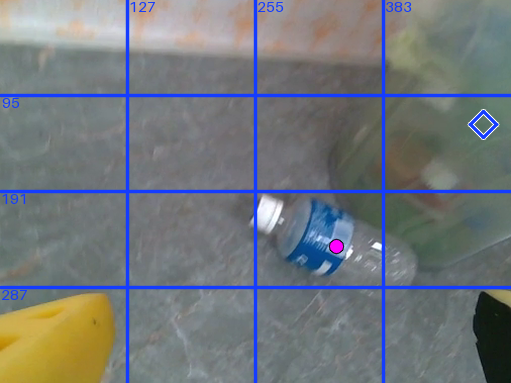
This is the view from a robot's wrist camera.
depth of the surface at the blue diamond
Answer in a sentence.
The distance from the camera to the surface at the blue diamond is 32 cm.
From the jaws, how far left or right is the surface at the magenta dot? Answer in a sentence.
Measured left/right from the fingertips, the surface at the magenta dot sits 4 cm to the right.
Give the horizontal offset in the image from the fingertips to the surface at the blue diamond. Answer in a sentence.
The left/right gap between the gripper fingers and the surface at the blue diamond measures 15 cm to the right.
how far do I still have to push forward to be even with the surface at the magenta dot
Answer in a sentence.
The along-axis distance from the fingertips to the surface at the magenta dot works out to 22 cm.
